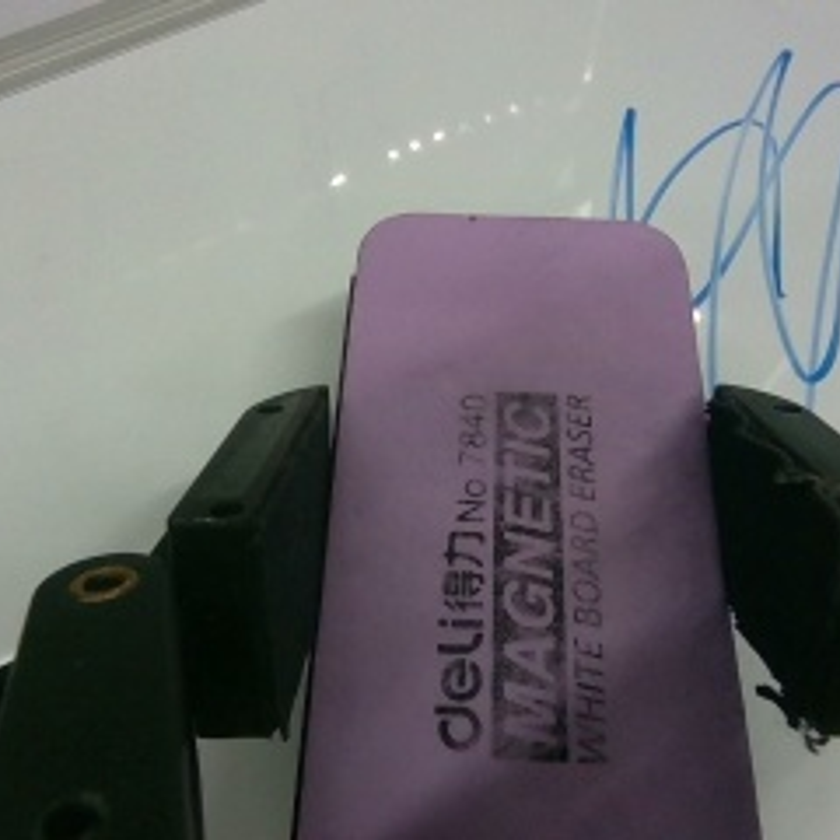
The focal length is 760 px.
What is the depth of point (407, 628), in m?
0.081
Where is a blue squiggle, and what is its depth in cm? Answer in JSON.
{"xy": [750, 131], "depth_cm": 16.8}
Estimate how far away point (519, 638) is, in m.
0.080
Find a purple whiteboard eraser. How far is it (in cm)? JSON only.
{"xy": [526, 694], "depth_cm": 7.7}
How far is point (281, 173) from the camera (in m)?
0.162
